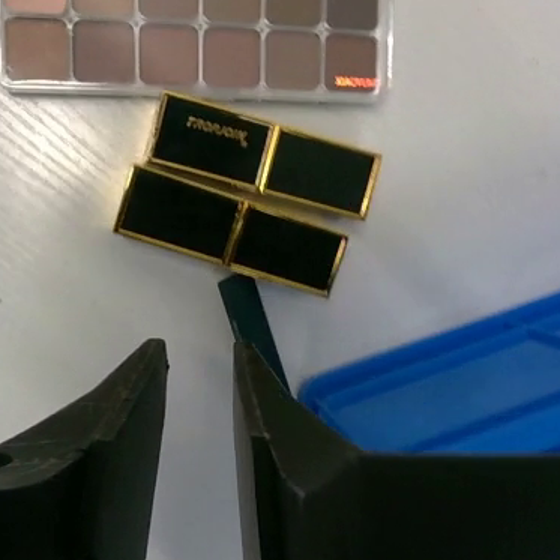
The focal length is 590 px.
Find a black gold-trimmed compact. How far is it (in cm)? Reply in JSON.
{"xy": [201, 138], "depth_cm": 18.1}
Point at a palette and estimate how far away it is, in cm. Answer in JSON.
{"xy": [218, 12], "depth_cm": 19.5}
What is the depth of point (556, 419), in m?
0.146
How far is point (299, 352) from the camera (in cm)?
21.8
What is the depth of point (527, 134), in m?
0.222
